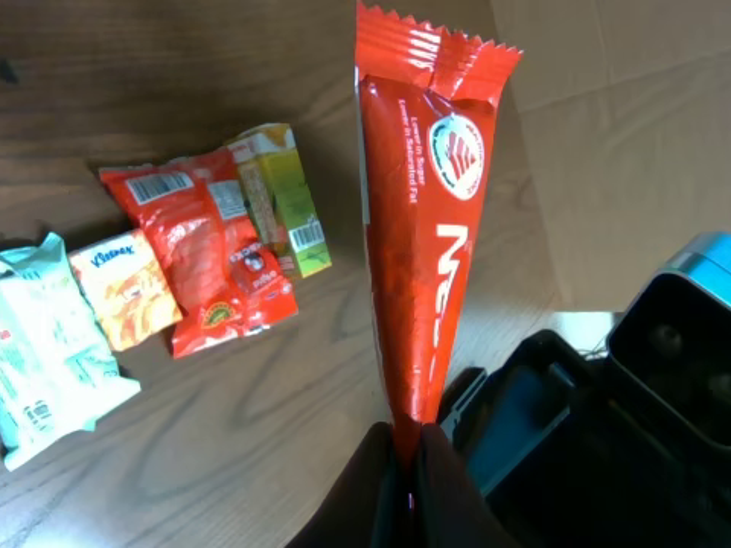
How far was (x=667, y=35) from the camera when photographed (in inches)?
27.62

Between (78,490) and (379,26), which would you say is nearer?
(379,26)

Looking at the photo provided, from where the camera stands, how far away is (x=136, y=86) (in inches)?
15.90

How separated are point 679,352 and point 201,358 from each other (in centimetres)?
38.1

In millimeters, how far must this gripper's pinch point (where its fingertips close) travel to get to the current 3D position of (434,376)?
17

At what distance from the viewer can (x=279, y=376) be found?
48.4cm

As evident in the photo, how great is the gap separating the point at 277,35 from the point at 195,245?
254 mm

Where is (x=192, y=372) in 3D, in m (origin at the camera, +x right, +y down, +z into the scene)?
(-0.143, 0.082, 0.422)

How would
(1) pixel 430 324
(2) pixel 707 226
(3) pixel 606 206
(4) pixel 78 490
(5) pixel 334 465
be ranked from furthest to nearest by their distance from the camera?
1. (3) pixel 606 206
2. (2) pixel 707 226
3. (5) pixel 334 465
4. (4) pixel 78 490
5. (1) pixel 430 324

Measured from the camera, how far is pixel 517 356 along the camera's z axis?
6.91 inches

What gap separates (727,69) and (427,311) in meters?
0.83

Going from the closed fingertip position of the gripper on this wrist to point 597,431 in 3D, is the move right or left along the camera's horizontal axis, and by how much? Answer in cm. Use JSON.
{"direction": "right", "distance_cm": 6.4}

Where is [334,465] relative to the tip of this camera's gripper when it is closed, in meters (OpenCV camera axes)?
(-0.038, 0.169, 0.432)

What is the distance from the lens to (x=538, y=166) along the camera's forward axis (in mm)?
906

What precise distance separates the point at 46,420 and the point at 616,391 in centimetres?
33.8

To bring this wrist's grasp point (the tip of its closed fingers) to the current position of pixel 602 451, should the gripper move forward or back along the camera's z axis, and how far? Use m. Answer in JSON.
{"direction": "forward", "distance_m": 0.046}

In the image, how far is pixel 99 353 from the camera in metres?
0.35

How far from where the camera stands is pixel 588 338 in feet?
3.41

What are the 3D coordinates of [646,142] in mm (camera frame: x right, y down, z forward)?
(460, -216, 776)

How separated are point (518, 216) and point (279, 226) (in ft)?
1.84

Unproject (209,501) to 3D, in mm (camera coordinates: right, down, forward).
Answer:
(-131, 193, 426)

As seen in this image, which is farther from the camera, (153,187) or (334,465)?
(334,465)

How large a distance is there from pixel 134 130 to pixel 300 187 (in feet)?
0.45

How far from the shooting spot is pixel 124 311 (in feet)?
1.18

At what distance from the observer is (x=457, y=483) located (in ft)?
0.22

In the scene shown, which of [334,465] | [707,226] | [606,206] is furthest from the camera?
[606,206]
